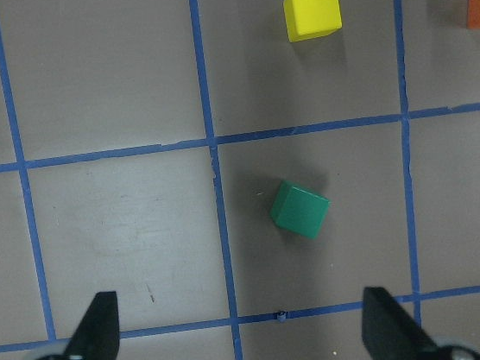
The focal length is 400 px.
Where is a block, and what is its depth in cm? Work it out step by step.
Location: (312, 6)
Edges: (284, 17), (339, 7)
Size in the image = √((339 - 284)² + (17 - 7)²) = 56 px
True size ≈ 6.0 cm
Distance from the camera = focal length × true size / size in the image = 400 × 6.0 / 56 = 42.9 cm
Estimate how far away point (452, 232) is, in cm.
51.5
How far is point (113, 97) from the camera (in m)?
0.489
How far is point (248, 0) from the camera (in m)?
0.478
